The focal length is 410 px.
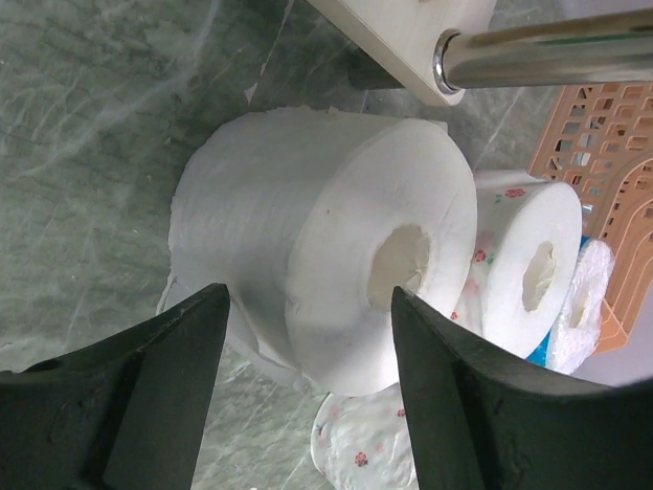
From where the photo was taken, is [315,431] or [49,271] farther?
[315,431]

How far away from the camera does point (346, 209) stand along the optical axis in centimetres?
13.4

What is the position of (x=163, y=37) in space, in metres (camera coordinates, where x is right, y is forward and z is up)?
(-0.071, 0.178, 0.091)

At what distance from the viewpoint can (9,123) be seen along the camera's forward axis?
0.496ft

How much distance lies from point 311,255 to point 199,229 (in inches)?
2.45

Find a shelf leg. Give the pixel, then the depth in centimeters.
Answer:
(547, 57), 16.6 centimeters

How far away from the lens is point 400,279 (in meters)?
0.172

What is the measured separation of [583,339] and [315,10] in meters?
0.285

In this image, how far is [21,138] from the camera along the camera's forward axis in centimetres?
15.4

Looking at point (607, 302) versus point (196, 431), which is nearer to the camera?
point (196, 431)

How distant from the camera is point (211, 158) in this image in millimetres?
182

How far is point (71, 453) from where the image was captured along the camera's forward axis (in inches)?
2.29

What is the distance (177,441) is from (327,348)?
0.060 meters

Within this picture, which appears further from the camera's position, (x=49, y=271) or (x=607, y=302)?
(x=607, y=302)

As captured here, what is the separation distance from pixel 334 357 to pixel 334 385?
0.012 m

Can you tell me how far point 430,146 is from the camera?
6.09 inches

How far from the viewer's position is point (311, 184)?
13.1cm

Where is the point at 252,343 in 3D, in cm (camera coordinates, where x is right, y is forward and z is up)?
(-2.9, 15.9, -3.8)
